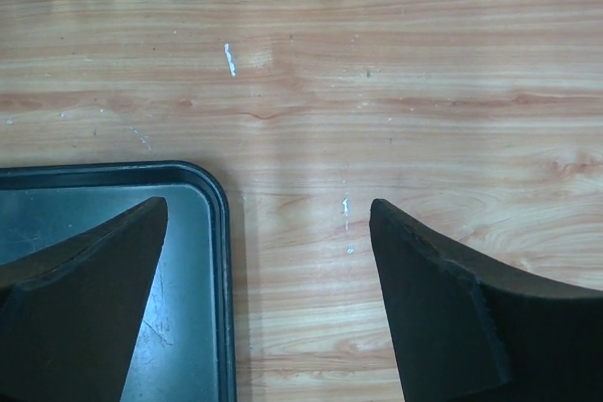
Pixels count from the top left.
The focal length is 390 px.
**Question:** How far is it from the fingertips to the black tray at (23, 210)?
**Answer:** 23.0 centimeters from the fingertips.

